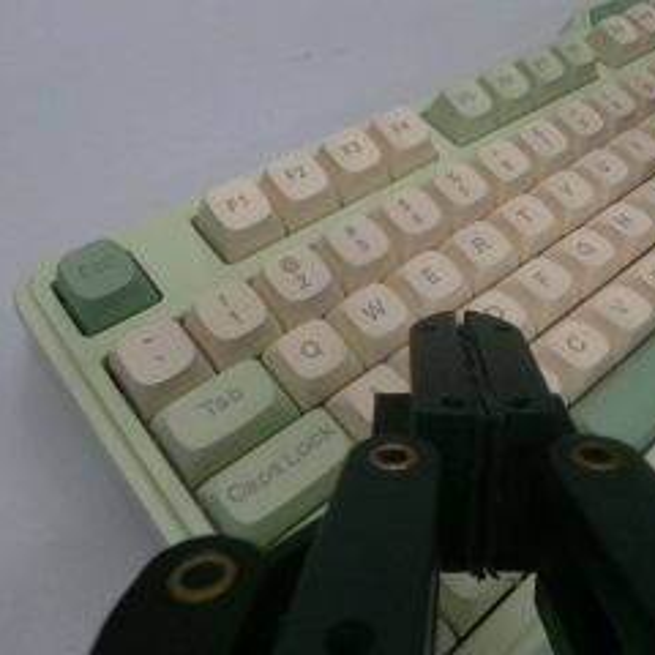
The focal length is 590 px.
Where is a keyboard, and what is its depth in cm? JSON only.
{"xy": [525, 200], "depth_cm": 17.4}
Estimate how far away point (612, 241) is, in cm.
17.0
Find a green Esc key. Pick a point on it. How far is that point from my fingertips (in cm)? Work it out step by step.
Where the fingertips would meet: at (449, 367), depth ≈ 11.4 cm
Green Esc key: at (107, 293), depth ≈ 13.5 cm
Forward = object depth − fingertip depth = 13.5 − 11.4 = 2.1 cm
Right of the fingertips ≈ -7.6 cm
Down from the fingertips ≈ -1.5 cm
Straight-line distance = √(forward² + right² + down²) = √(2.1² + (-7.6)² + (-1.5)²) = 8.0 cm
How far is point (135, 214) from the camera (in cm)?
20.4
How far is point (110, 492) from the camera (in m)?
0.146
